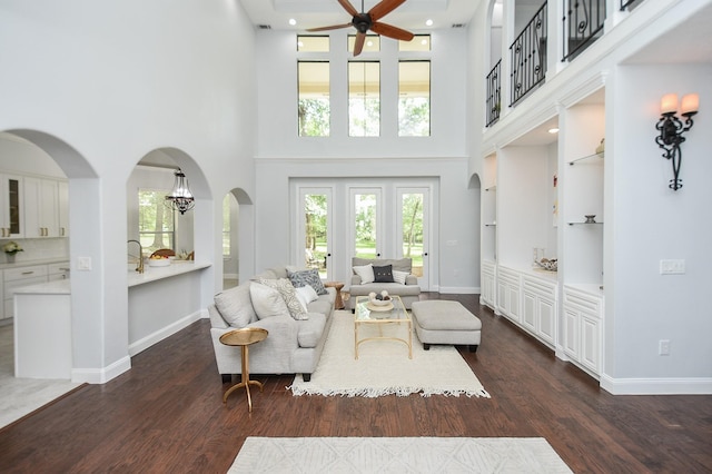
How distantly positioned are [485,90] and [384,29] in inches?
110

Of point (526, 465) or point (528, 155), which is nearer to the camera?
point (526, 465)

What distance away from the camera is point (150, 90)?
414 cm

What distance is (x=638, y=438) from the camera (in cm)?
246

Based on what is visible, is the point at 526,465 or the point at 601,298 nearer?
the point at 526,465

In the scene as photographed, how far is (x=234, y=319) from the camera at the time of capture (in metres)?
3.37

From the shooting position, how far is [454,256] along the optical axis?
8000 mm

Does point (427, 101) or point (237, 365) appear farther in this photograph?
point (427, 101)

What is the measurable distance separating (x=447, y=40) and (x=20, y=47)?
7669 millimetres

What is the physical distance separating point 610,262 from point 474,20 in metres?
6.43

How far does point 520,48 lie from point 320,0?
4.28 meters

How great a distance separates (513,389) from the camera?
323 cm

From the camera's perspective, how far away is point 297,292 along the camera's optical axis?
186 inches

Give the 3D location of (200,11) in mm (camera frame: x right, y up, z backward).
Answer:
(-2366, 3434, -5277)

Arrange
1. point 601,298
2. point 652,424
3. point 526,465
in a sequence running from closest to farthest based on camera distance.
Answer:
point 526,465
point 652,424
point 601,298

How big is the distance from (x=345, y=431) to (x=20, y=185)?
657 centimetres

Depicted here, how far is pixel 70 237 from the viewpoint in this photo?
3.39m

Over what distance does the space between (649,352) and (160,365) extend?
4.87 meters

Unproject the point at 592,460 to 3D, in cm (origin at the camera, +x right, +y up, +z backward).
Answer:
(154, -145, -225)

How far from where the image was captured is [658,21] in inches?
103

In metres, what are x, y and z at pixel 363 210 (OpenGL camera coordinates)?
(0.17, 0.63, -8.31)

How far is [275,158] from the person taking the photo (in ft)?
26.2

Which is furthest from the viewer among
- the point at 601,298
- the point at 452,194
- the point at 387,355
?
the point at 452,194
